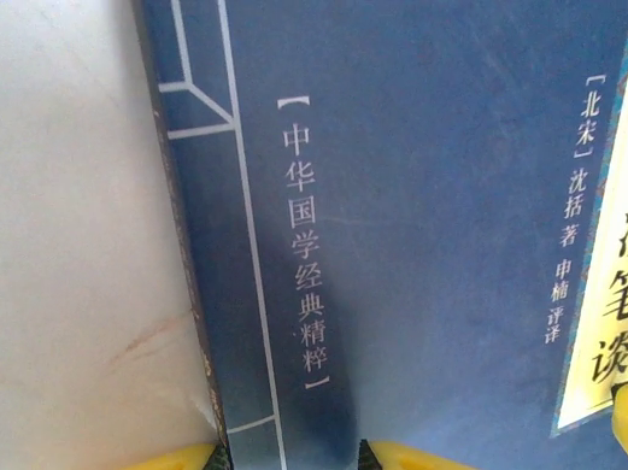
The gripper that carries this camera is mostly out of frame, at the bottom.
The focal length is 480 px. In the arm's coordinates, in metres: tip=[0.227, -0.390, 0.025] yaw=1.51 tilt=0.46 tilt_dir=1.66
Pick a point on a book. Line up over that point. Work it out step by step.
Book: pixel (439, 241)
Where the gripper would land: (290, 464)
Offset right in the image ≈ 0.030 m
Offset up in the image ≈ 0.042 m
Image right, in the arm's axes = (cos(yaw), sin(yaw)) = (cos(1.51), sin(1.51)) = (0.061, 0.998)
Image up, in the arm's axes = (-sin(yaw), cos(yaw)) = (-0.998, 0.061)
Move = offset right * image right + offset up * image up = 0.030 * (0.061, 0.998) + 0.042 * (-0.998, 0.061) = (-0.040, 0.033) m
Goal = tip + move = (0.227, -0.390) + (-0.040, 0.033) = (0.187, -0.357) m
Length of the move = sqrt((-0.040)^2 + 0.033^2) = 0.052 m
Lined up before the move (within 0.02 m)? 0.052 >= 0.02, so no
